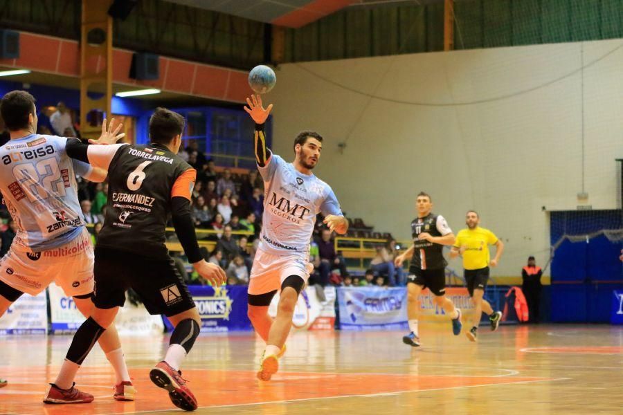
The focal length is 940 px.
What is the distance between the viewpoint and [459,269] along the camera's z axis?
105 ft

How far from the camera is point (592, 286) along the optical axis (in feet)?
102

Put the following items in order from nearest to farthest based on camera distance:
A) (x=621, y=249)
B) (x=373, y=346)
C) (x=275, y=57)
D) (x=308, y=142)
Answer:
(x=308, y=142)
(x=373, y=346)
(x=621, y=249)
(x=275, y=57)

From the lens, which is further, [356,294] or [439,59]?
[439,59]

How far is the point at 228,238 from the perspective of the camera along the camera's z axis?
988 inches

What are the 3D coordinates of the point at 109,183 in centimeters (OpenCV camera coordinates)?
(-146, -17, 682)

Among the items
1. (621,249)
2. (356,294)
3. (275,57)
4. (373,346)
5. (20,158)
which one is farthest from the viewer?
(275,57)

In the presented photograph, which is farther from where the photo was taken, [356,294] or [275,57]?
[275,57]

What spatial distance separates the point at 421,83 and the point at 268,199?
82.6 ft

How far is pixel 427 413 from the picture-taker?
6.26 meters

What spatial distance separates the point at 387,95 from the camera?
34.2 meters

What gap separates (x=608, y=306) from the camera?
30.6 meters

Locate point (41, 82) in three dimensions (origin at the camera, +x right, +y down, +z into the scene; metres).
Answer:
(-8.96, -4.14, 31.33)

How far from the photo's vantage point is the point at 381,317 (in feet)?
83.7

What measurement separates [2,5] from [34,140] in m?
22.8

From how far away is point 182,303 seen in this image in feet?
21.6

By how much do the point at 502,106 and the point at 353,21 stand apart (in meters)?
6.78

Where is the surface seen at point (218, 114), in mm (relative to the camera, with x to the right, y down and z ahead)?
(-3483, -3483, 35344)

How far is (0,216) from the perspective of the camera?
23016mm

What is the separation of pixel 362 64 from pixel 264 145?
2638 centimetres

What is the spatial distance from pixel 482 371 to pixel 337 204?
253 centimetres

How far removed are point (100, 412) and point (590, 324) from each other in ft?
83.8
